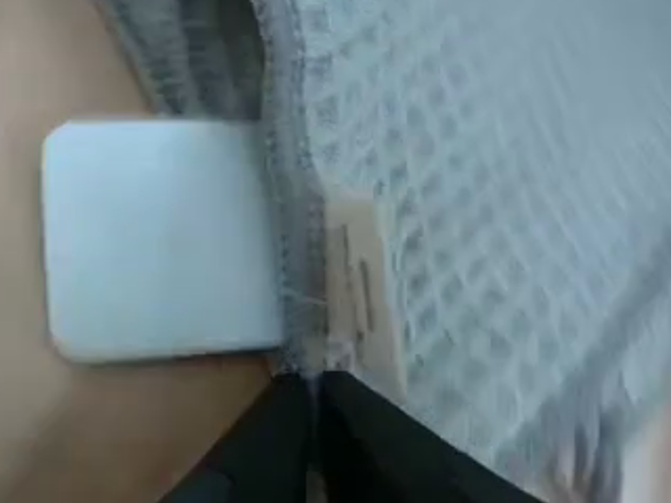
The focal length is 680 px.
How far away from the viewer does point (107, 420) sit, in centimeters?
9.3
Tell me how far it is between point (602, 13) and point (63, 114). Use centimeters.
15.1
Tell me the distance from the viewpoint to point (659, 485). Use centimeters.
16.1
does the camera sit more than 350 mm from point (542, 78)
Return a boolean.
false
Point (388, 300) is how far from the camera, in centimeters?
11.8
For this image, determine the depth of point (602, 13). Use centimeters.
19.4
